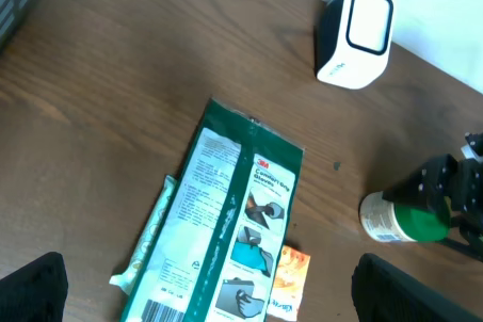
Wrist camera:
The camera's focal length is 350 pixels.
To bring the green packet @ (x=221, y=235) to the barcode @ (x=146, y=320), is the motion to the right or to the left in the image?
left
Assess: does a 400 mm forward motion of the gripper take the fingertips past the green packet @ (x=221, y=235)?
Yes
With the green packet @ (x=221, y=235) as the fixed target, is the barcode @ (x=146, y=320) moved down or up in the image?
up
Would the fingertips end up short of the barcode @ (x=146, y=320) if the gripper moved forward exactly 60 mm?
Yes
